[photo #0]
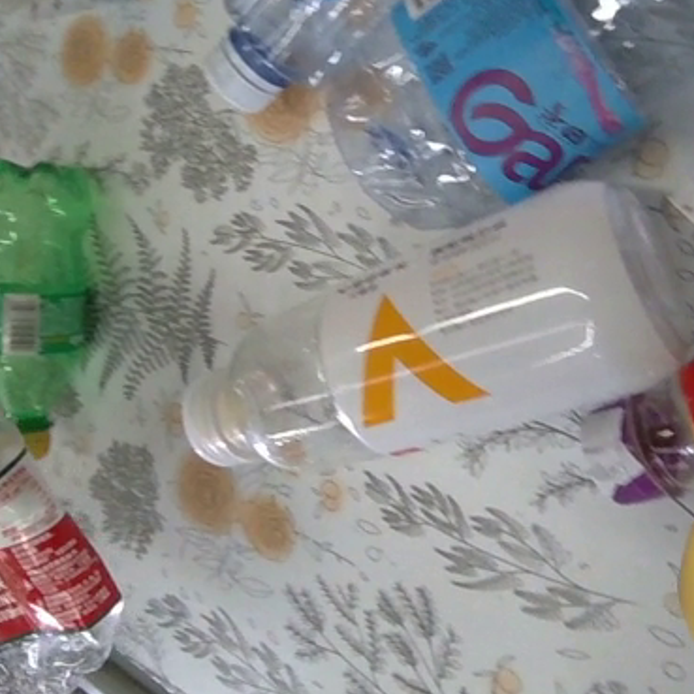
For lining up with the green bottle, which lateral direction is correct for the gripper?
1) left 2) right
1

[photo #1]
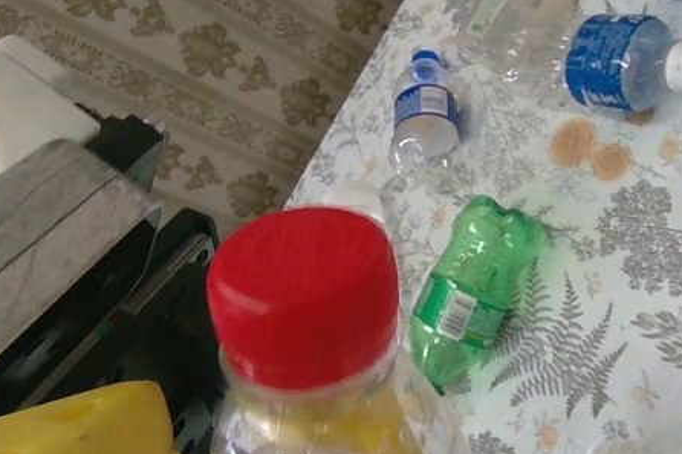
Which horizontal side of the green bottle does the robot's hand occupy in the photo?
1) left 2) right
1

